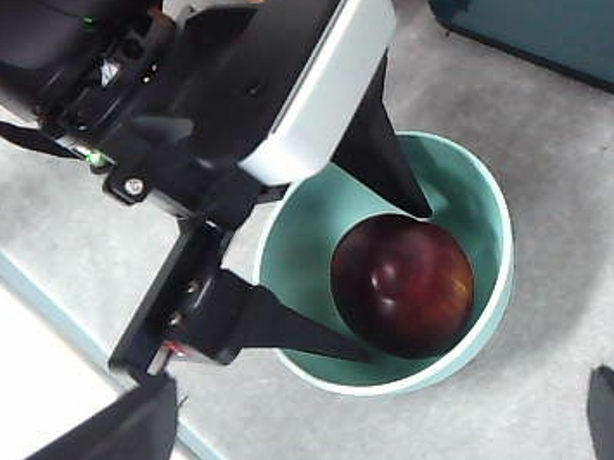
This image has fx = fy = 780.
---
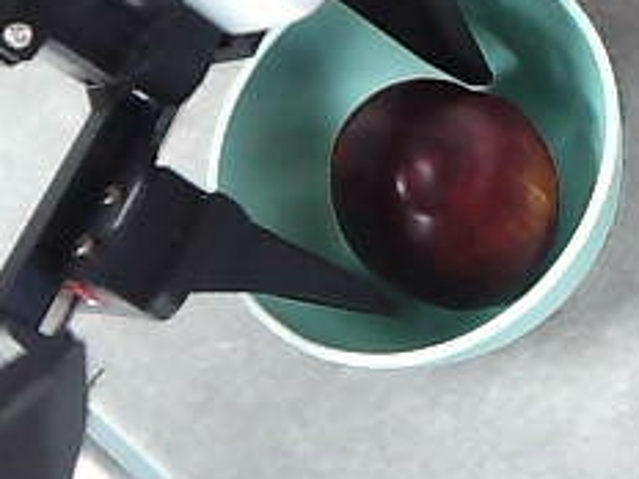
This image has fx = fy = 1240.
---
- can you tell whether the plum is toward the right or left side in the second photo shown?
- Right.
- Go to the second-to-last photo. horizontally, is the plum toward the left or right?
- Right.
